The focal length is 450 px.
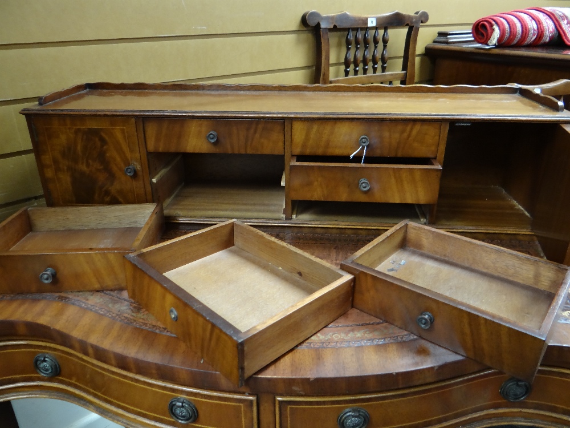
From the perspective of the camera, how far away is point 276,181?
1285mm

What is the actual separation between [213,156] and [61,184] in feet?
1.41

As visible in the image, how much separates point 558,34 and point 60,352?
6.44ft

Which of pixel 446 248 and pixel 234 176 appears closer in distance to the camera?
pixel 446 248

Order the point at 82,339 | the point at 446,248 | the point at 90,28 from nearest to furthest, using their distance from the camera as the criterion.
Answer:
the point at 82,339, the point at 446,248, the point at 90,28

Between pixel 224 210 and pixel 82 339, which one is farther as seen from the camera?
pixel 224 210

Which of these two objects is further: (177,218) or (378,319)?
(177,218)

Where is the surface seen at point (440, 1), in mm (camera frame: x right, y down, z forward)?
(717, -974, 2084)

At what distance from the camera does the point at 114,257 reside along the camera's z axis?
807 mm

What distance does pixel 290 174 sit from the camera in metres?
0.97

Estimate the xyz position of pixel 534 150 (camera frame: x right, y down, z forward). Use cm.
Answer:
(58, -15, 106)

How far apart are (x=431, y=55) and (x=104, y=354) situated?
1.94m

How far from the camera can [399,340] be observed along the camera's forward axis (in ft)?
2.30

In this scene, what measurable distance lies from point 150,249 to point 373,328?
16.0 inches

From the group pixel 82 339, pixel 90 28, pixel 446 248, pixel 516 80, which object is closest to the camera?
pixel 82 339

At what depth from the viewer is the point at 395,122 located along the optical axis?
93cm

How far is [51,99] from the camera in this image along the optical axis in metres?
1.04

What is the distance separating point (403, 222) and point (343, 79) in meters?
0.94

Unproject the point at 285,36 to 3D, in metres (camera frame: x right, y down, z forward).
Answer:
(0.00, -0.66, 1.70)

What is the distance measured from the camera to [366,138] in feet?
3.09

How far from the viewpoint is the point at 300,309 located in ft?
2.17

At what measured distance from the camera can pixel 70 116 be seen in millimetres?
952

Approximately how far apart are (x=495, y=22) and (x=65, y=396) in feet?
5.95
